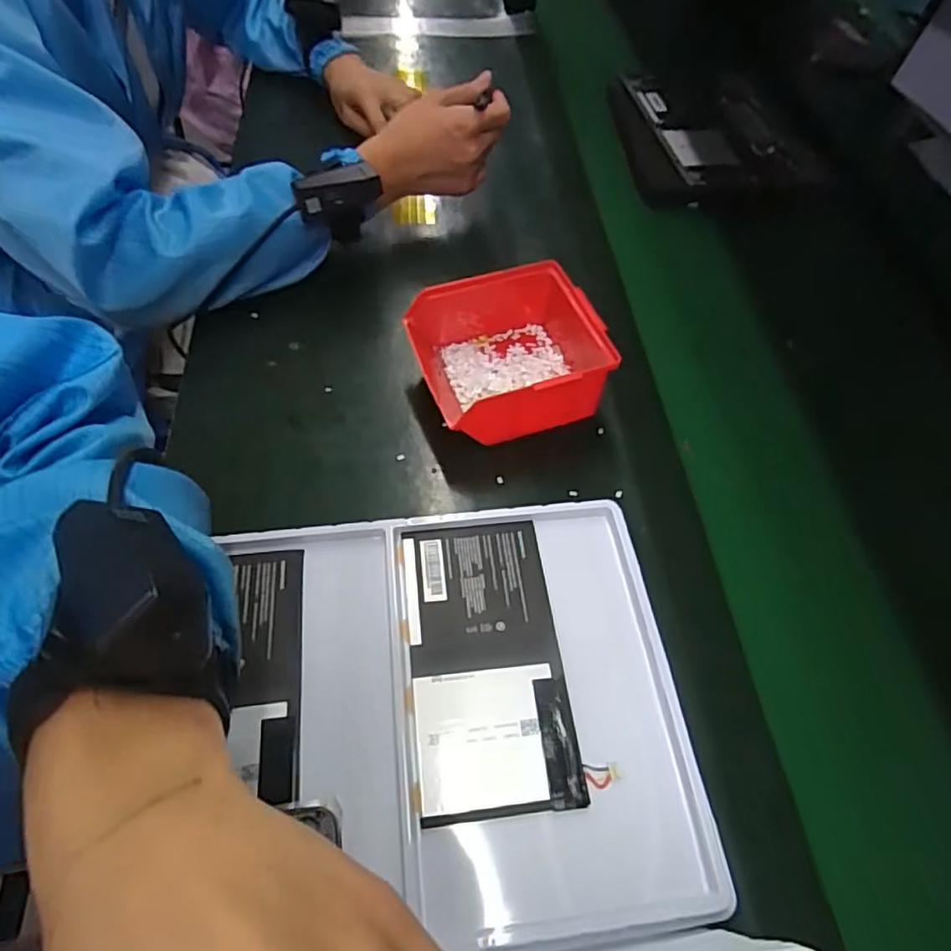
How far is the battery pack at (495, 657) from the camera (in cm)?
37.3
